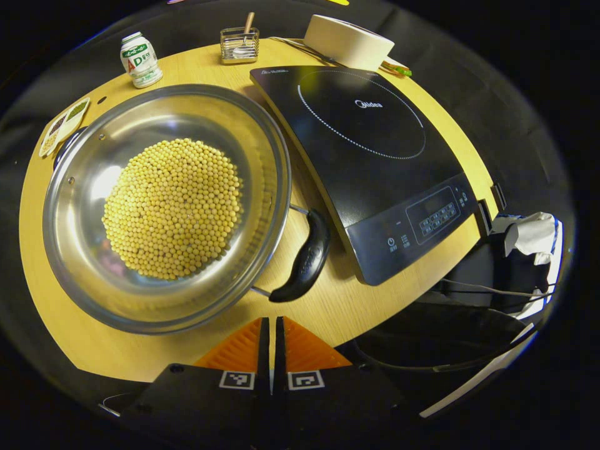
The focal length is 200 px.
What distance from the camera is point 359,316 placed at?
0.724ft

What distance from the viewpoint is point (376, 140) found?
21.0 cm

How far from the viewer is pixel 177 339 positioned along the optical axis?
16.7cm

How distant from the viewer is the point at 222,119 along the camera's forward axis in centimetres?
18.5

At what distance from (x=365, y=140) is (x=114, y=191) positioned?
31.5cm

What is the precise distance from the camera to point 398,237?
19.1 centimetres

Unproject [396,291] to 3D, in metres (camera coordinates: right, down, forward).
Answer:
(0.134, 0.099, 0.235)

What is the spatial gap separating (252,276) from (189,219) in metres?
0.109

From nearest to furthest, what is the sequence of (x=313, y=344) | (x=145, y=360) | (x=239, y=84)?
(x=313, y=344), (x=145, y=360), (x=239, y=84)

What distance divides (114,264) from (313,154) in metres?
0.259

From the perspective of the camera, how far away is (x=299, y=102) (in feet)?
0.665

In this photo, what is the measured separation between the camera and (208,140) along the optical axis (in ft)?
0.662

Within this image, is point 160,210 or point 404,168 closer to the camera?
point 160,210

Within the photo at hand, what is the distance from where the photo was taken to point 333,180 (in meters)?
0.188

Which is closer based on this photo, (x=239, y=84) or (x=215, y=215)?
(x=215, y=215)

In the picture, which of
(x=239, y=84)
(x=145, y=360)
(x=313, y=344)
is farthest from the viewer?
(x=239, y=84)

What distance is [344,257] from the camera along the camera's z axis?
0.748 feet

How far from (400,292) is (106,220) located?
0.395 meters

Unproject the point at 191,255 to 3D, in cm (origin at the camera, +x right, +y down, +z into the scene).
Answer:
(-11.1, 3.6, 18.2)

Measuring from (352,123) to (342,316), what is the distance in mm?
263

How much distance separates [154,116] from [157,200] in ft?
0.410

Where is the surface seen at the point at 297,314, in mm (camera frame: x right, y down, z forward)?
(1, 114, 206)
